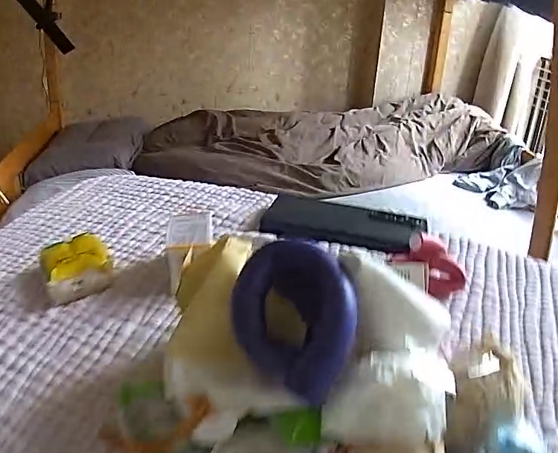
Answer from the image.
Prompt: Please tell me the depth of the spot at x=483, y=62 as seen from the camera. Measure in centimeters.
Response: 234.1 centimeters

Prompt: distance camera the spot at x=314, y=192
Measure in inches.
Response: 60.2 inches

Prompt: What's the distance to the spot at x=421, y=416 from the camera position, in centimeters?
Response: 18.3 centimeters

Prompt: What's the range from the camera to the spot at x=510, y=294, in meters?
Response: 0.370 meters

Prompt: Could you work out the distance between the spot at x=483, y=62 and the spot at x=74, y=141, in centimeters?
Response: 212.6 centimeters

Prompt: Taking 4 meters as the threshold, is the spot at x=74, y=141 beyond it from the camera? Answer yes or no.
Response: no

